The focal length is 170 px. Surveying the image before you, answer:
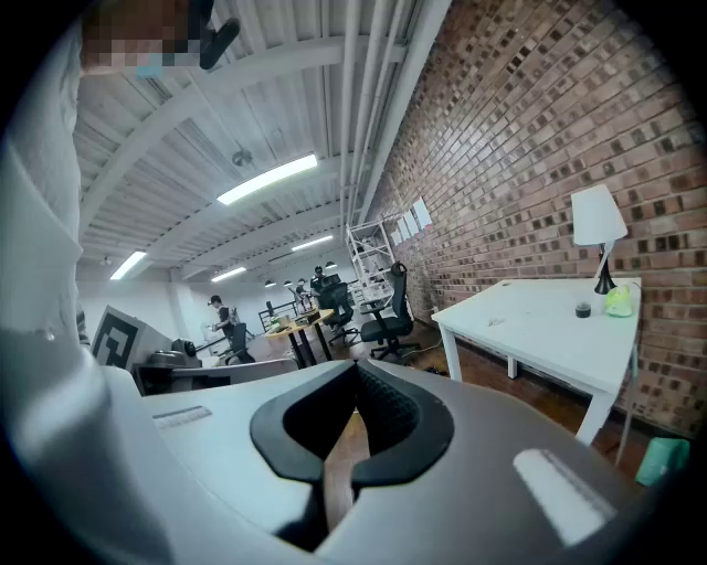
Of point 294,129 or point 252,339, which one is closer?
point 294,129

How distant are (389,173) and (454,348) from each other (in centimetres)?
211.3

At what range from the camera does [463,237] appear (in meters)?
1.162

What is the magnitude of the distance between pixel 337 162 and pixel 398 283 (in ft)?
6.596

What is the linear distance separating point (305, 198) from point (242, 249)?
1944 millimetres

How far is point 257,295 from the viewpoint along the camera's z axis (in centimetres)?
421.3

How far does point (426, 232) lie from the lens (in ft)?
5.414

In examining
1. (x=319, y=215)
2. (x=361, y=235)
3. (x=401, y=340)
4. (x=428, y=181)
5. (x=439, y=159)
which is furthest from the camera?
(x=319, y=215)

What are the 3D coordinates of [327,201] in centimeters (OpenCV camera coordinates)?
(-68.0, -181.7, 372.3)

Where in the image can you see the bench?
(552,326)

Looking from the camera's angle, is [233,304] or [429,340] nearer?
[429,340]

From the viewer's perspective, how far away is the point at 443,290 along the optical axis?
167.6cm

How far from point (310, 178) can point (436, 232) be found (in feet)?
6.343

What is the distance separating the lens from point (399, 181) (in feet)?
5.932

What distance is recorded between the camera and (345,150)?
1.705 m

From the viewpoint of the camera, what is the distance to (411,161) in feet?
4.657

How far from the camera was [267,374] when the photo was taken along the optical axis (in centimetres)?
11.2

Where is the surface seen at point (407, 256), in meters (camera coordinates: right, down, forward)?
(0.733, -0.310, 2.343)
